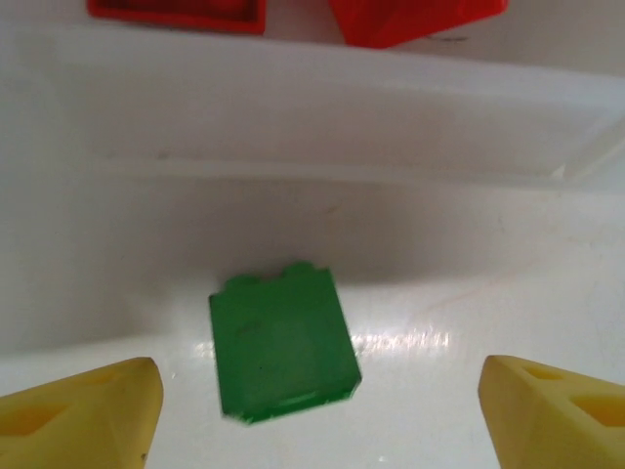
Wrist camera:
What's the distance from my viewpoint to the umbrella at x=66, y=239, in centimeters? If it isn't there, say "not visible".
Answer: not visible
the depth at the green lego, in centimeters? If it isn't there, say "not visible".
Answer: roughly 9 cm
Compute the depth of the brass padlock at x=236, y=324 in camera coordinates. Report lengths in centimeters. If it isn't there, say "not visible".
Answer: not visible
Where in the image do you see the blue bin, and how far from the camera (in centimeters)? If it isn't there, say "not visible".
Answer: not visible
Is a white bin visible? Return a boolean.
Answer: true
